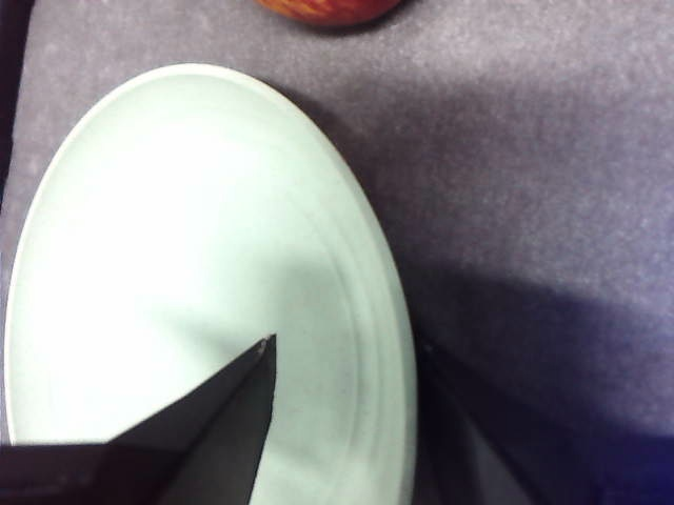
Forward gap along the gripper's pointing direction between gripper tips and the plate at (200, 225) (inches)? About 2.3 inches.
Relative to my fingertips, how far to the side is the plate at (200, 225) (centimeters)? Approximately 5.5 centimeters left.
